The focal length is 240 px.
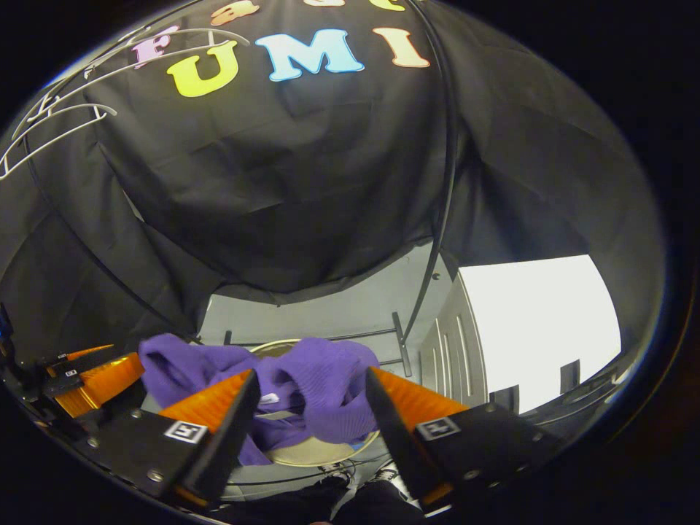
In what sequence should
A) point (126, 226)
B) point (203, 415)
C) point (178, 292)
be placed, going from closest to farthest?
point (203, 415) → point (126, 226) → point (178, 292)

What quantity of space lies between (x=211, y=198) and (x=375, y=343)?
111.4cm

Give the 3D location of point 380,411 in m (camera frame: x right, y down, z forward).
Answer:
(0.021, 0.092, 0.104)

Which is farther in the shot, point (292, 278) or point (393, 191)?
point (292, 278)

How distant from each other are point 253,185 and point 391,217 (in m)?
0.63

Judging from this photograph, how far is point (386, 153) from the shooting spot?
31.94 inches

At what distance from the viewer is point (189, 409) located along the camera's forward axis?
69mm

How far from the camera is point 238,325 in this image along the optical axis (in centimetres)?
134.5

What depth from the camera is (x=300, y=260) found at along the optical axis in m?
1.14

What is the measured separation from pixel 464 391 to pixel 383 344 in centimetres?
80.6

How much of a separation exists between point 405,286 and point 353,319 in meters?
0.38

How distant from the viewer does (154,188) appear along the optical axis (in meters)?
0.71

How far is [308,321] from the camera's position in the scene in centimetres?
132.5

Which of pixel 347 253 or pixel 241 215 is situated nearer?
pixel 241 215

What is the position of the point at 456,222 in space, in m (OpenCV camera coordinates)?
(0.564, -0.238, 1.124)

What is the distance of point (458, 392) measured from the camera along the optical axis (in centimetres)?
41.4

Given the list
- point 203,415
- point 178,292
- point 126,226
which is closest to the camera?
point 203,415

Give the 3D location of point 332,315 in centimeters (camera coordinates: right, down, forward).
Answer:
(-9.5, 35.1, 133.1)

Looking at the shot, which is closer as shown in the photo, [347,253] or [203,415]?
[203,415]

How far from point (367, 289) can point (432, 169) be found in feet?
2.79

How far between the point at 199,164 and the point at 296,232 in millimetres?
536

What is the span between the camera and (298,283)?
125.6cm

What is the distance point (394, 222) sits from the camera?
1089 mm
